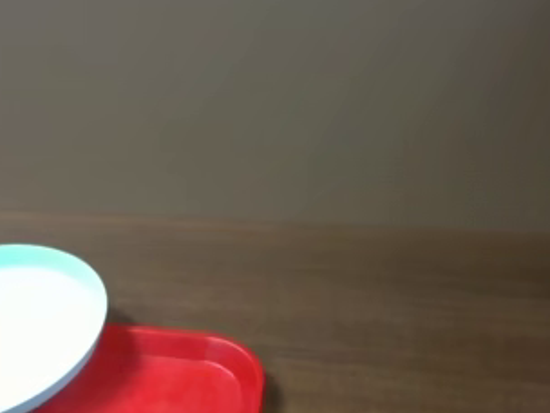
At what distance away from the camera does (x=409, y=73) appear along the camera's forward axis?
1.838ft

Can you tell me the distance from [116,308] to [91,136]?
8.44 inches

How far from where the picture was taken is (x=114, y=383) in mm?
372

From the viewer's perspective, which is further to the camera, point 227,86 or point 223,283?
point 227,86

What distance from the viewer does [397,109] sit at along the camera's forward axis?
0.574 meters

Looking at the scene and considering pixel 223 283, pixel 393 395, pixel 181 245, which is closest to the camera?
pixel 393 395

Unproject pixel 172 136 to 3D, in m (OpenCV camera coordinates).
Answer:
(-0.104, -0.070, 0.589)

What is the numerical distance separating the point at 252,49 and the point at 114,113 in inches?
5.92

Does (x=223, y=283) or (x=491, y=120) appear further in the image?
(x=491, y=120)

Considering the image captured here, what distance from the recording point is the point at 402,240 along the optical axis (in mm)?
590

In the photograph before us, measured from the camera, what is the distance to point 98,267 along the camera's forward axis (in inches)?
20.26

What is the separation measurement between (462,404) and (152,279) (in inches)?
10.36

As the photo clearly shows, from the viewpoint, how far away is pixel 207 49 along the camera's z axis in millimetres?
555

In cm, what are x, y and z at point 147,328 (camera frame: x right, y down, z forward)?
(-9.1, 8.6, 40.7)

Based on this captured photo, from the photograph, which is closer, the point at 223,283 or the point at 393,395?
the point at 393,395

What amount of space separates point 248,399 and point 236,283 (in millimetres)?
150

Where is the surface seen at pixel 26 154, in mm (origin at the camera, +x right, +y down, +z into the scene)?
(-262, -54, 600)

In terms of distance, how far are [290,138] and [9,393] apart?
350mm

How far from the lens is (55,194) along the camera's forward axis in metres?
0.618

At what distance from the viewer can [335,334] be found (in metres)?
0.438

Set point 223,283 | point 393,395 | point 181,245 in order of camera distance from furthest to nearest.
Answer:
point 181,245
point 223,283
point 393,395

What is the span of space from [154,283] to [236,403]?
163mm

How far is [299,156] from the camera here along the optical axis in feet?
1.949
